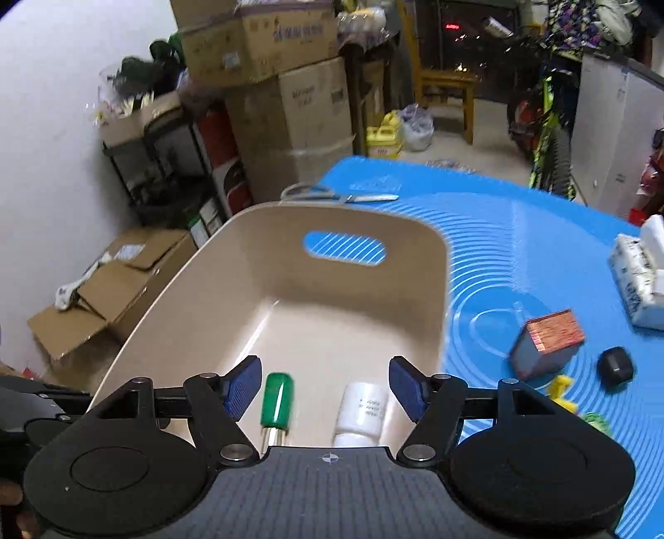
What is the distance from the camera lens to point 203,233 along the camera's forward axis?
1036mm

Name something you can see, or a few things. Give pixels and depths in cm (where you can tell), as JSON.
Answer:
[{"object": "bin", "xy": [291, 232], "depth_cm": 29.7}, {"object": "tissue pack", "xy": [639, 274]}, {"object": "white bottle", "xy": [363, 411], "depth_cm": 22.3}]

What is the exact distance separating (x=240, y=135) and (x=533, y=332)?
100.6 centimetres

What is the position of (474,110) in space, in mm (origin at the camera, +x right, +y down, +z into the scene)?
(1205, -1510, 2048)

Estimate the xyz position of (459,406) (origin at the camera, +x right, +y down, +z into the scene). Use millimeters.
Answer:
(36, 31, 76)

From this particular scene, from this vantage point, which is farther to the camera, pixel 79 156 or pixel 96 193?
pixel 96 193

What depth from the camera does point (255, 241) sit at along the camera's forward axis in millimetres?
301

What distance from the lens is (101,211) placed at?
34.96 inches

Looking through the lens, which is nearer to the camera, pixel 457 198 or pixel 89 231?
pixel 457 198

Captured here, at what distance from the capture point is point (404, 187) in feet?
1.617

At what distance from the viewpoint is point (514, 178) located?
1.302m

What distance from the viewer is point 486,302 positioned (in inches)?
12.50

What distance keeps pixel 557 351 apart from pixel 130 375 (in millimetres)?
345

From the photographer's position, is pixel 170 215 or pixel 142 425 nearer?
pixel 142 425

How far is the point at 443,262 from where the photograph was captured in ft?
0.703

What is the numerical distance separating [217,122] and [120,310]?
67.7 centimetres

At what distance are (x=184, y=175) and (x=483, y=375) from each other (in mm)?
1145

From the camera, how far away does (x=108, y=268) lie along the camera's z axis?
31.52 inches
